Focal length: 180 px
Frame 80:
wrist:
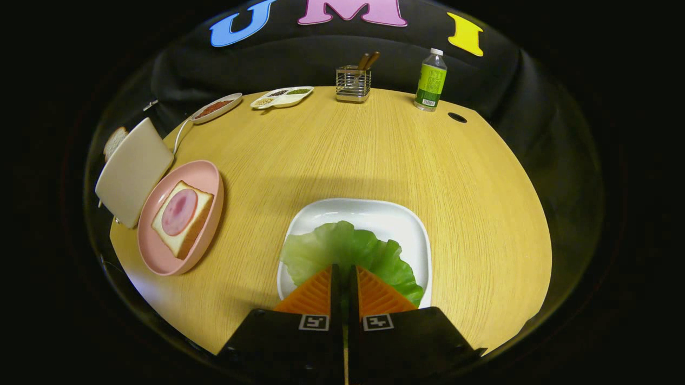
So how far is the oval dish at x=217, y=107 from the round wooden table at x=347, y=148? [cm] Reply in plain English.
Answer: approx 55.3 centimetres
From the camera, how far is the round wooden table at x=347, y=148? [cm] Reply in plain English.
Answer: That's 27.5 centimetres.
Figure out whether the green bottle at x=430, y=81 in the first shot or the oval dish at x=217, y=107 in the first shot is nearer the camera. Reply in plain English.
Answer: The green bottle, it seems.
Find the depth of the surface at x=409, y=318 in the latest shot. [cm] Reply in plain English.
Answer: It's about 5.8 centimetres away.
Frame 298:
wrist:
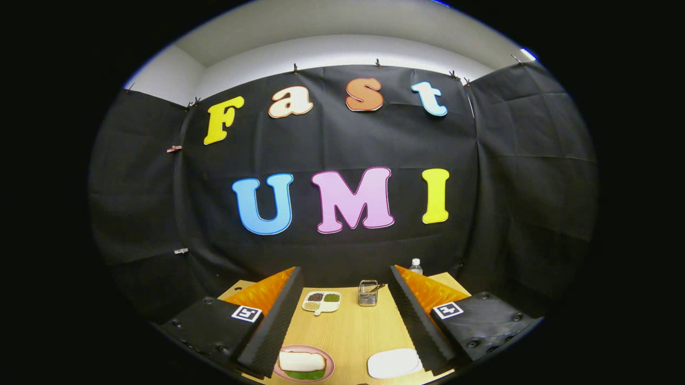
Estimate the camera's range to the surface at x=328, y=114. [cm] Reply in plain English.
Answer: The camera is 80.3 centimetres from the surface at x=328, y=114.
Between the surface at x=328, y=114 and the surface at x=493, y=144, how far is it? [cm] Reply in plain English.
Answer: I get 93.8 centimetres.
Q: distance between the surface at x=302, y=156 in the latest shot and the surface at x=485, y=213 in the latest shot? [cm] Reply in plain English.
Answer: ~103.0 centimetres
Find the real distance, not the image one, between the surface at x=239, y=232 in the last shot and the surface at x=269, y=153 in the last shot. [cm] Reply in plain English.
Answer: Somewhere around 49.3 centimetres.
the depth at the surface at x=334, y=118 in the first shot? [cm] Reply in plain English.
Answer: 34.3 centimetres, roughly.
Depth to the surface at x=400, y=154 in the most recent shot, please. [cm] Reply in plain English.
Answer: 79.9 centimetres.
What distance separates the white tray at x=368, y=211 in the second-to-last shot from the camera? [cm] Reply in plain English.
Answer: Estimated at 19.3 centimetres.
